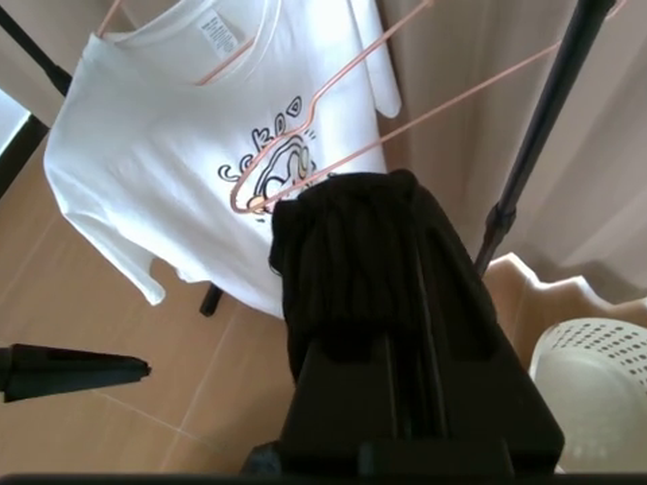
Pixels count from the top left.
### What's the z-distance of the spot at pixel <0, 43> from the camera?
52.2in or so.

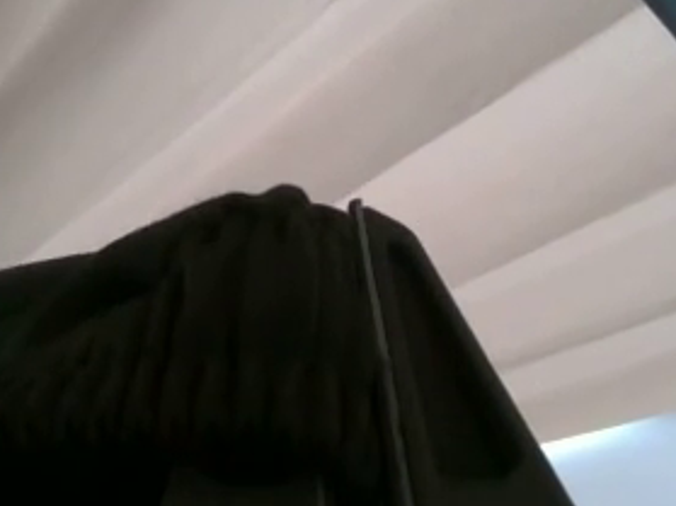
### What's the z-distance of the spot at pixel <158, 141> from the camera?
27.0in or so.

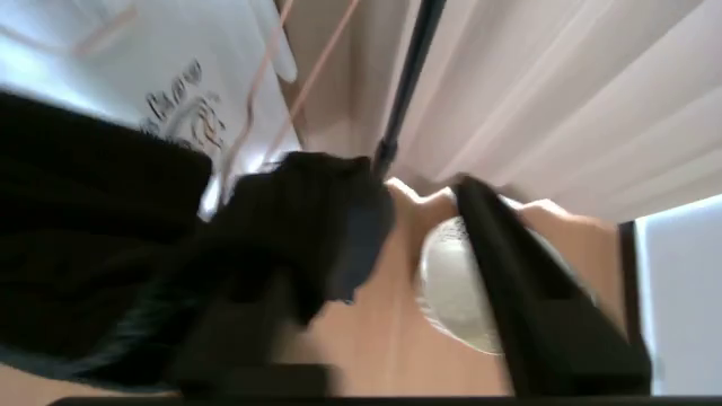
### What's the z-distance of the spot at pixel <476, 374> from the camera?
47.9in or so.

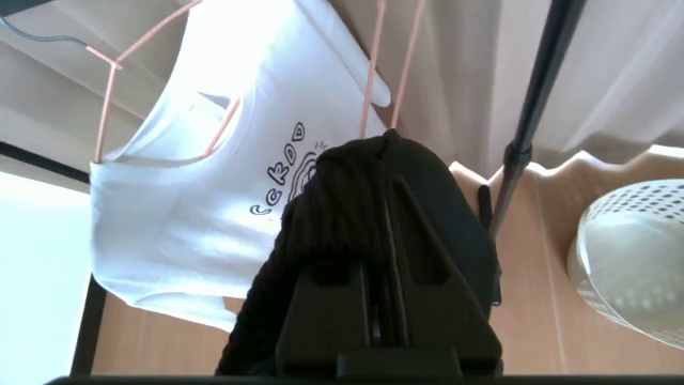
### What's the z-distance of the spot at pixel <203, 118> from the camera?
15.2in or so.

